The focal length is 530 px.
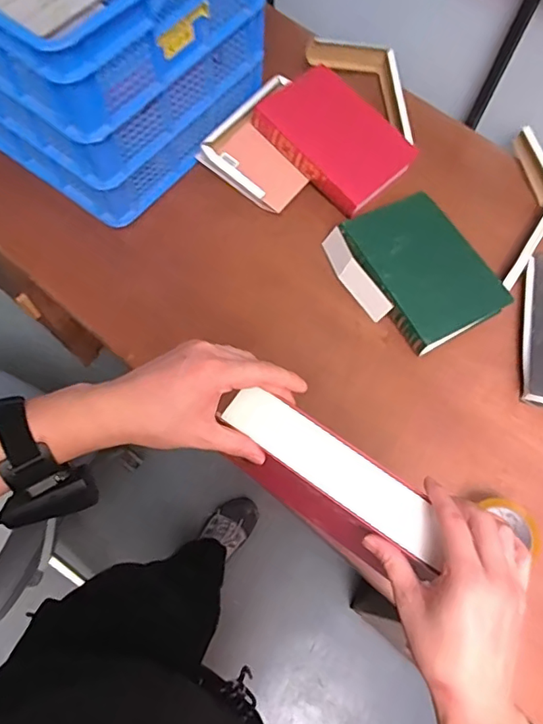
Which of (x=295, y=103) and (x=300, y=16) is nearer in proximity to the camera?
(x=295, y=103)

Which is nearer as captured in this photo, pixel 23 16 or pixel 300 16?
pixel 23 16

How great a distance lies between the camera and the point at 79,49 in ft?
2.254

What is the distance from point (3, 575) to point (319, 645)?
928 millimetres

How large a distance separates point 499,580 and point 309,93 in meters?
0.959

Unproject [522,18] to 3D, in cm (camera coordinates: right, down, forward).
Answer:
(43.2, -59.2, 90.8)

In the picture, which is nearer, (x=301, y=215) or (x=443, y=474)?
(x=443, y=474)

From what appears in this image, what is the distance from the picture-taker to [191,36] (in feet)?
2.686

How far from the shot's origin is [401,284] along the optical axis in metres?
0.886

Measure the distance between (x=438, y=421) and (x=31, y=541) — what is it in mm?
801

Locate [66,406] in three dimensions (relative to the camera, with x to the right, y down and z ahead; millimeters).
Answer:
(-161, 35, 410)

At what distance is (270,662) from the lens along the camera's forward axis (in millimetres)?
1504

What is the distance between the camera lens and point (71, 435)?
0.402 metres

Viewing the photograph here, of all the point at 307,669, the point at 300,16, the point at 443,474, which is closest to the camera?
the point at 443,474

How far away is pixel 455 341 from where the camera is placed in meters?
0.892

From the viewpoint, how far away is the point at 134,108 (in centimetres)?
80.6

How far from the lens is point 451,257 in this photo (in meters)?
0.916

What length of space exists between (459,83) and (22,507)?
1459 mm

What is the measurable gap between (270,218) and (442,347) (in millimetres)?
394

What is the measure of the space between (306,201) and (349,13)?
67.5cm

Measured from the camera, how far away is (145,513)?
1.640 meters

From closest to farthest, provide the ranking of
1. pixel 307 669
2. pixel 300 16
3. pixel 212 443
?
pixel 212 443 < pixel 300 16 < pixel 307 669

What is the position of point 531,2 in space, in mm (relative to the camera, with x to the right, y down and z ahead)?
(434, -600, 881)
